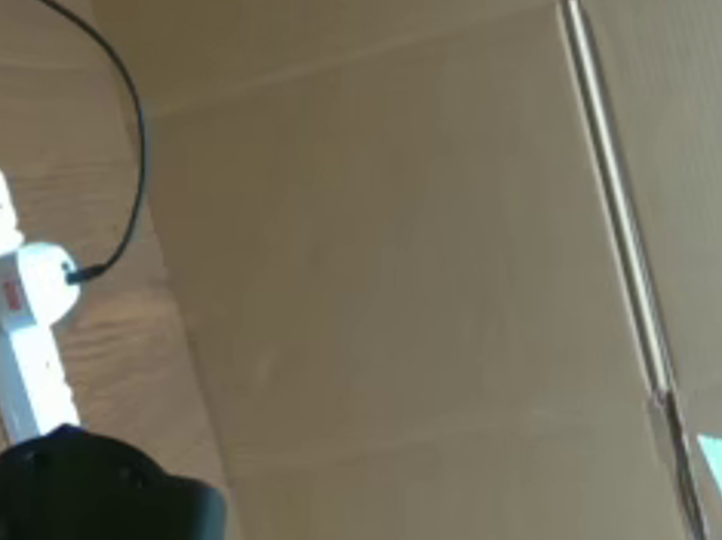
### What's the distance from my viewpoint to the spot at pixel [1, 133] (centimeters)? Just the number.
70.0

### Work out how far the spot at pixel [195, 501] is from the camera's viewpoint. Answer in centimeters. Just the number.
27.5

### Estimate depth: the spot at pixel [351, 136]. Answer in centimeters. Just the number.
98.4

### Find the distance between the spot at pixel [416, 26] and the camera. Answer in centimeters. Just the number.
96.5

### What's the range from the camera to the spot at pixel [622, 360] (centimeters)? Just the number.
100.7

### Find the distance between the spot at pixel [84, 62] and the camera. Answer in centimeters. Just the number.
90.0

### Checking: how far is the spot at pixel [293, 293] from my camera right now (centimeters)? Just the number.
100.8

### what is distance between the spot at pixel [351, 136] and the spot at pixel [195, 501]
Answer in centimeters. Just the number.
73.6

